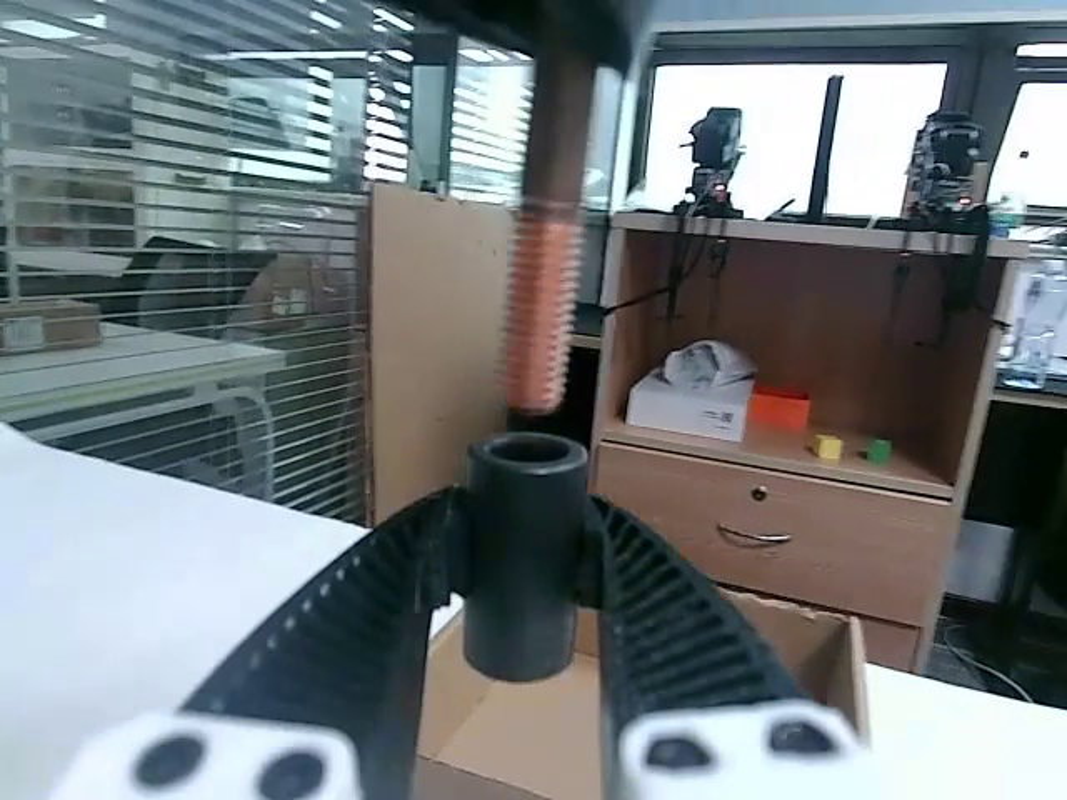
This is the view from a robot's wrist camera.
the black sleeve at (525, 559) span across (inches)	0.7
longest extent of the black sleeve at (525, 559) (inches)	1.8
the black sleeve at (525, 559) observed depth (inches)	5.0
